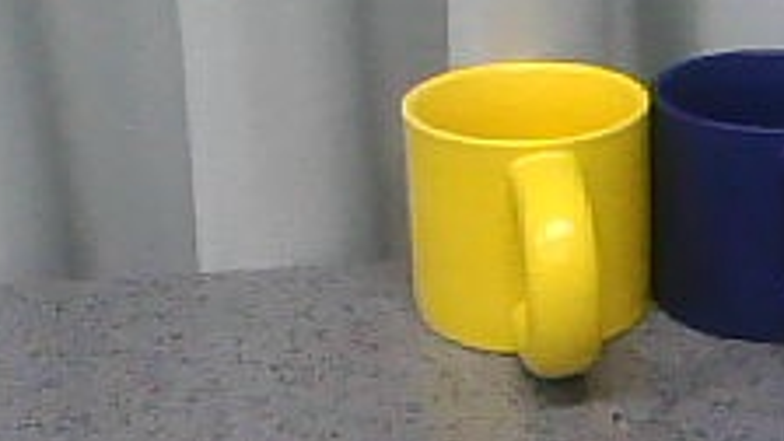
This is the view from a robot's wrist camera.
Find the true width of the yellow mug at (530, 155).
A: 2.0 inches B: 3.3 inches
B
